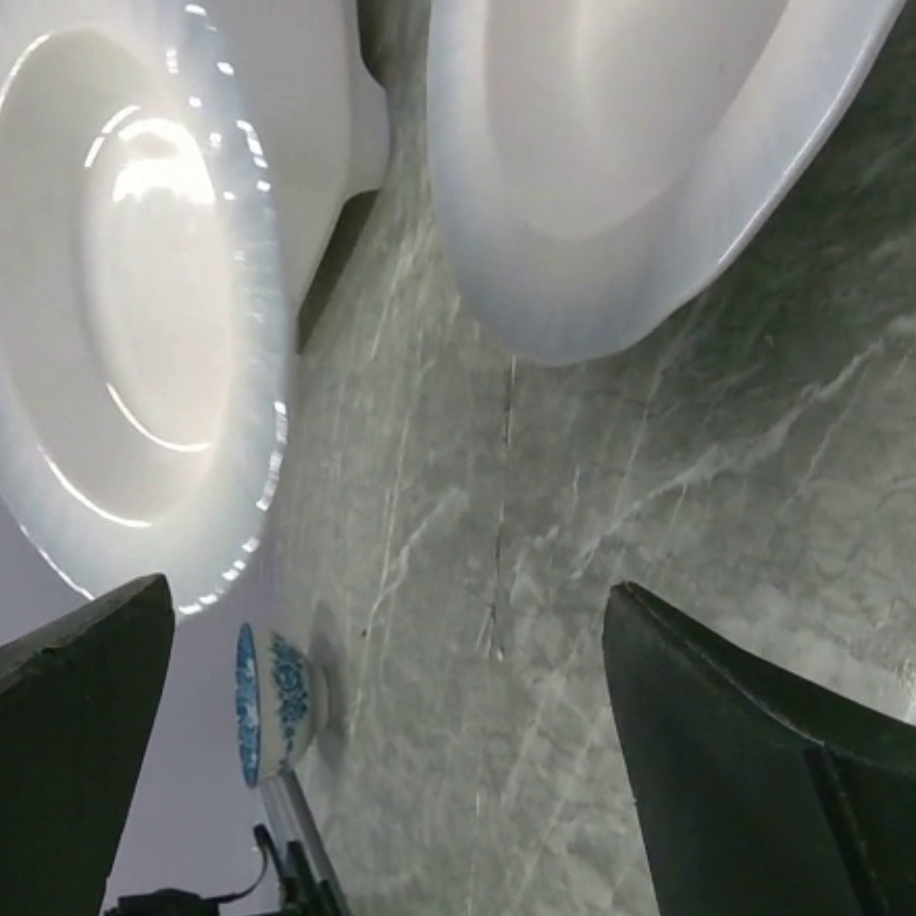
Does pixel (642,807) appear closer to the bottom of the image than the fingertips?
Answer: Yes
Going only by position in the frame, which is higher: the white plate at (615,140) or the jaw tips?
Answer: The white plate at (615,140)
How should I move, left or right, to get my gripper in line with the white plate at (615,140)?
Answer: Right
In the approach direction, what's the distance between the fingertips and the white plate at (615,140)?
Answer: 0.149 m
